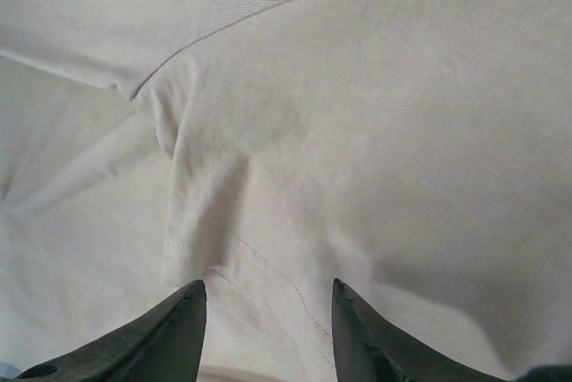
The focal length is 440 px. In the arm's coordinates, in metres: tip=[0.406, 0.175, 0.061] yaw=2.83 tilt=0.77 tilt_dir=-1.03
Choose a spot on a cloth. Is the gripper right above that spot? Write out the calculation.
Cloth: pixel (409, 134)
Going straight down, the gripper lands at: (333, 247)
Gap right in the image ≈ 0.027 m
Gap up in the image ≈ 0.049 m
Image right, in the arm's axes = (cos(yaw), sin(yaw)) = (cos(2.83), sin(2.83)) = (-0.952, 0.307)
Image up, in the arm's axes = (-sin(yaw), cos(yaw)) = (-0.307, -0.952)
Move = gap right × image right + gap up × image up = 0.027 × (-0.952, 0.307) + 0.049 × (-0.307, -0.952) = (-0.041, -0.038) m
Goal = tip + move = (0.406, 0.175) + (-0.041, -0.038) = (0.365, 0.137) m
Length of the move = √((-0.041)² + (-0.038)²) = 0.056 m
Lined up (within 0.02 m)? 0.056 ≥ 0.02, so no
